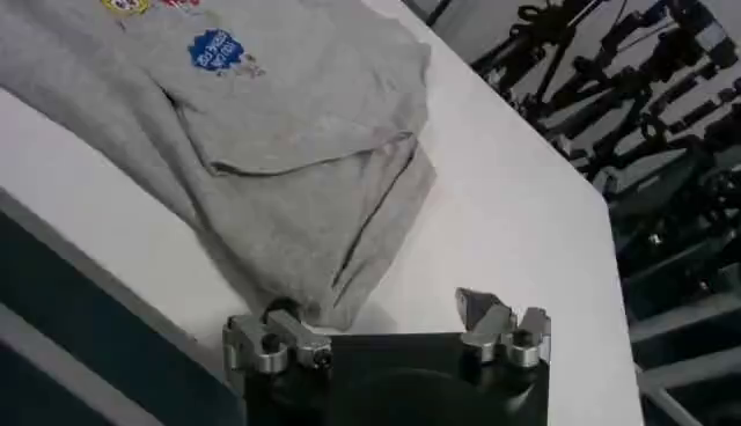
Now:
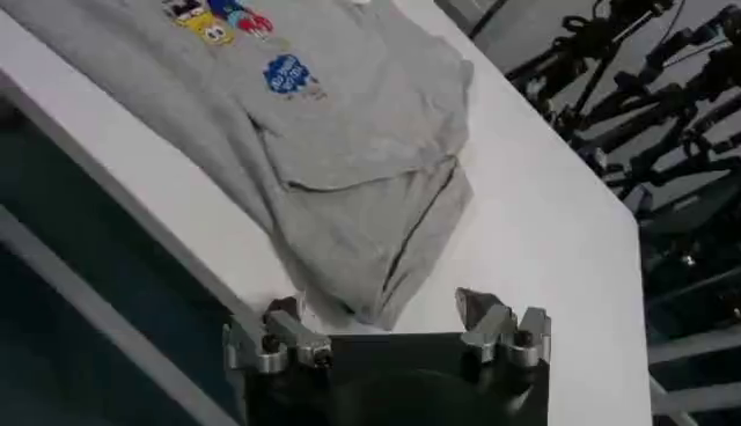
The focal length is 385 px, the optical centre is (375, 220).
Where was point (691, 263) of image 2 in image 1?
[658, 241]
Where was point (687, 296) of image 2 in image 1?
[655, 276]
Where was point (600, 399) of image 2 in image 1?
[586, 388]
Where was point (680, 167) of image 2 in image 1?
[640, 149]
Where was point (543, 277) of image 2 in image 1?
[517, 261]
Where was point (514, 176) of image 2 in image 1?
[479, 157]
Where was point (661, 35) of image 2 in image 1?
[613, 18]
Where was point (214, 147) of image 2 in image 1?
[118, 126]
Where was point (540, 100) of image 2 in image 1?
[501, 88]
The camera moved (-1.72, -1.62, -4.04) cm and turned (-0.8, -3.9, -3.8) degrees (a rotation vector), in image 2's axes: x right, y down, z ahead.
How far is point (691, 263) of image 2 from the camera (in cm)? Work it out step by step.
Same point in image 1: (658, 241)
Lens distortion: small
With the camera's turn undone = (658, 241) rotated by (0.8, 3.9, 3.8) degrees = (698, 257)
Shift in x = 698 - 691 = 7 px, too small to triangulate
Estimated depth ≈ 104.1 cm
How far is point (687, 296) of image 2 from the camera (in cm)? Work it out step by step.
Same point in image 1: (655, 276)
Lens distortion: small
With the camera's turn undone = (655, 276) rotated by (0.8, 3.9, 3.8) degrees = (692, 294)
Shift in x = 692 - 687 = 5 px, too small to triangulate
Estimated depth ≈ 116.6 cm
